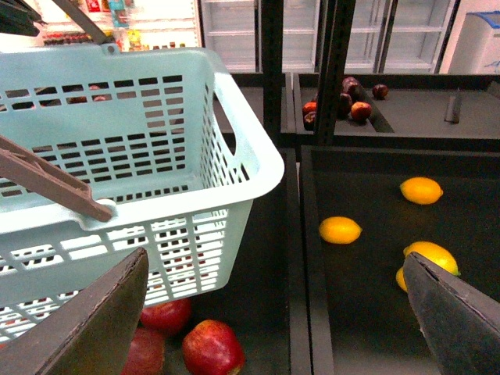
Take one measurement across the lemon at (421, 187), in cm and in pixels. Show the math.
Physical span ≈ 6.8 cm
Edges: (421, 176), (421, 204)
Apparent span = 204 − 176 = 28 px
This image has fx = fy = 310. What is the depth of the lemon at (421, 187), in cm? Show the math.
Distance = focal length × physical span / apparent span = 310 × 6.8 / 28 = 75.3 cm
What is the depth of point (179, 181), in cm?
49.8
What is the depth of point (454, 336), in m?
0.078
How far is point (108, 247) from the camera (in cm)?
22.5
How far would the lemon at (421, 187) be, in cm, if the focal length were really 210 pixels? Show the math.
Distance = focal length × physical span / apparent span = 210 × 6.8 / 28 = 51.0 cm
